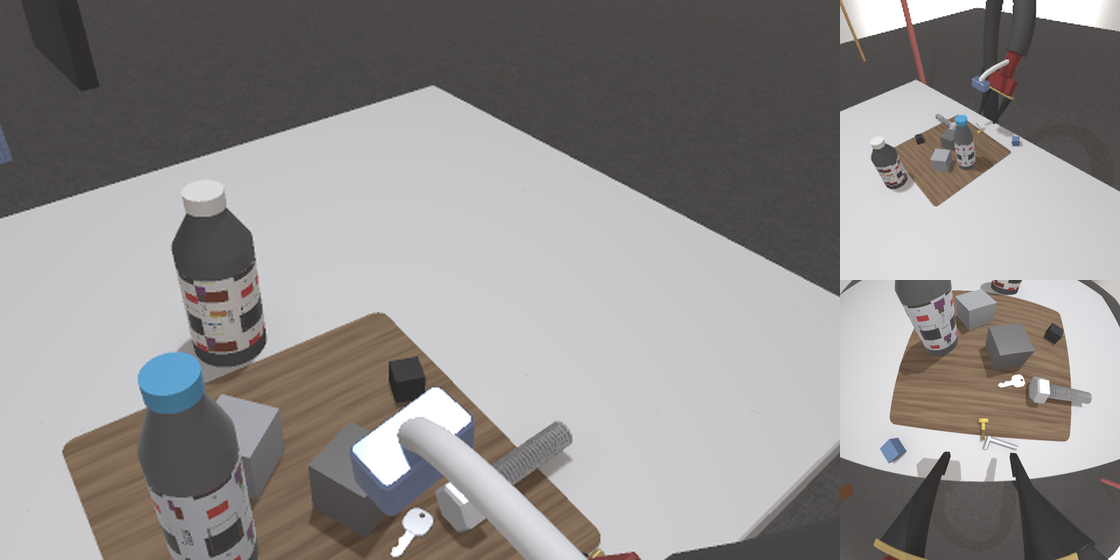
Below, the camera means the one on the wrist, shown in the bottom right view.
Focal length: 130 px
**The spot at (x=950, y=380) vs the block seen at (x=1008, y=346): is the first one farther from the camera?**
Yes

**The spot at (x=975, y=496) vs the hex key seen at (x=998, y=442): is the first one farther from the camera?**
Yes

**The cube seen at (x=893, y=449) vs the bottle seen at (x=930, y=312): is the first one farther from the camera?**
Yes

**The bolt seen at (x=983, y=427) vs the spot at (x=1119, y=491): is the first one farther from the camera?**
No

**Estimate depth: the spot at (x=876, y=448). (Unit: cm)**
16.3 centimeters

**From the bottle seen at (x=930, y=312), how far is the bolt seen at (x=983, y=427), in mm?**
139 millimeters

